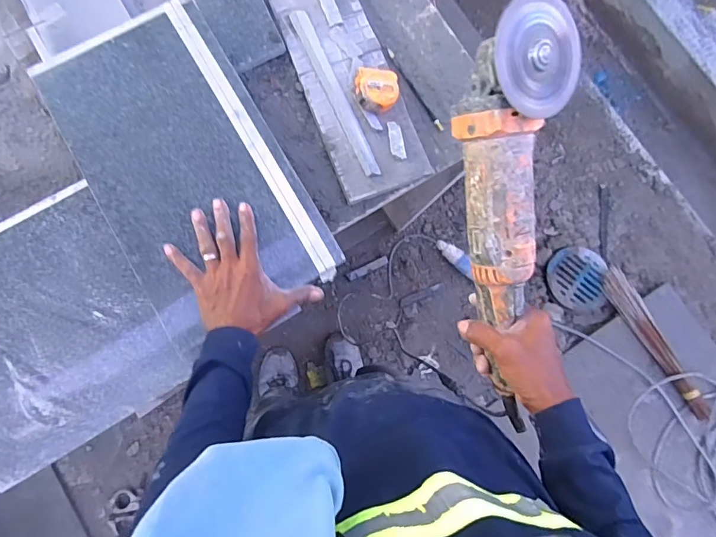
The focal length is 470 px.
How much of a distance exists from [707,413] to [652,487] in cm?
25.9

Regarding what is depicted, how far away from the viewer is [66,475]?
48.55 inches

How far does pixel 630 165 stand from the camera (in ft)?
5.243

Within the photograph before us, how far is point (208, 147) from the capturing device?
600 mm

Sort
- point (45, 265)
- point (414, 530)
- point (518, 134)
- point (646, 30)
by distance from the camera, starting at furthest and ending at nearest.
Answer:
1. point (646, 30)
2. point (45, 265)
3. point (518, 134)
4. point (414, 530)

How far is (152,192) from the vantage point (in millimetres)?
581

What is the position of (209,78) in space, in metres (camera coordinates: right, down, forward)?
(-0.202, -0.258, 0.607)

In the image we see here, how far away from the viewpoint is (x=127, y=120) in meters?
0.583

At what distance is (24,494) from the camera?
118.6cm

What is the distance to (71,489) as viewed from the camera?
1235 millimetres

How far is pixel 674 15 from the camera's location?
161.3cm

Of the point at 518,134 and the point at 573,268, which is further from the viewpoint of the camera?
the point at 573,268

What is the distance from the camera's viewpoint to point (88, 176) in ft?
1.866

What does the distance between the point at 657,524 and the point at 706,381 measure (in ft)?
1.374

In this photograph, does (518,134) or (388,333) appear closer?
(518,134)

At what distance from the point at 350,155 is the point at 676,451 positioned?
136.1 centimetres

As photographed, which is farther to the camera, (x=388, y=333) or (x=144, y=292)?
(x=388, y=333)

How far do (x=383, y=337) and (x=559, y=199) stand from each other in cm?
70.8

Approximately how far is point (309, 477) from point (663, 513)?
151.8cm

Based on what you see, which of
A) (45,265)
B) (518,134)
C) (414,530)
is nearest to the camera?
(414,530)

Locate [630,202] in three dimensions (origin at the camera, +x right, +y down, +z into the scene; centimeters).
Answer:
(83.9, -21.2, 157.0)

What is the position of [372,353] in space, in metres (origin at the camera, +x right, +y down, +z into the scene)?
(0.034, 0.247, 1.405)

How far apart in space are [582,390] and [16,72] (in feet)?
5.078
